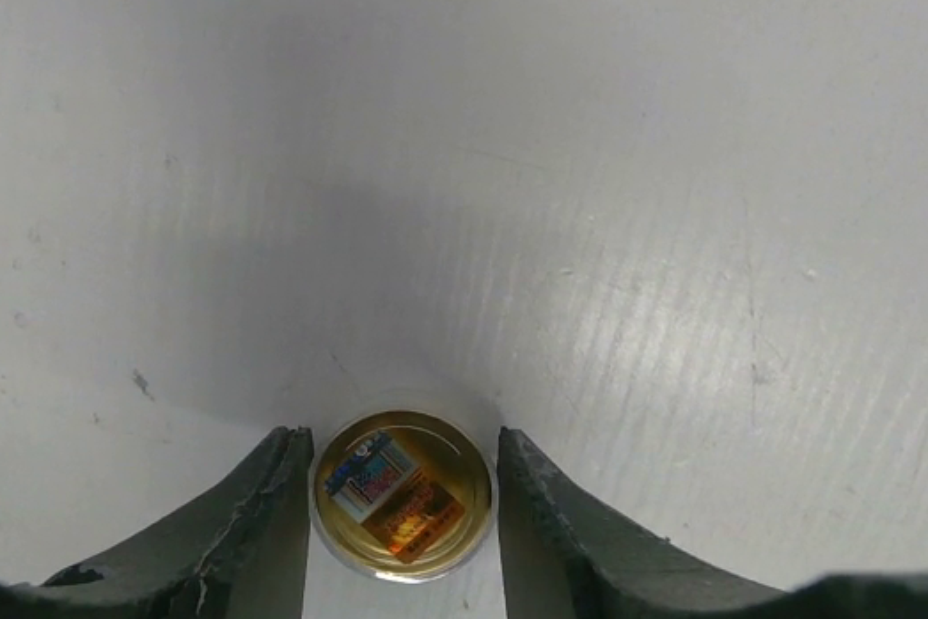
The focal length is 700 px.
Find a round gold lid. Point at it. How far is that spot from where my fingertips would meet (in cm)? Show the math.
Where the fingertips would meet: at (407, 444), depth ≈ 14.9 cm
Round gold lid: at (400, 485), depth ≈ 13.8 cm
Ahead = object depth - fingertip depth = 13.8 - 14.9 = -1.1 cm
Right of the fingertips ≈ -0.1 cm
Down from the fingertips ≈ 0.7 cm
Distance = √(ahead² + right² + down²) = √((-1.1)² + (-0.1)² + 0.7²) = 1.3 cm
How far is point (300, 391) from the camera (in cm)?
15.3
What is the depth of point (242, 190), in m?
0.15
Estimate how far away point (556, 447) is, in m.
0.15
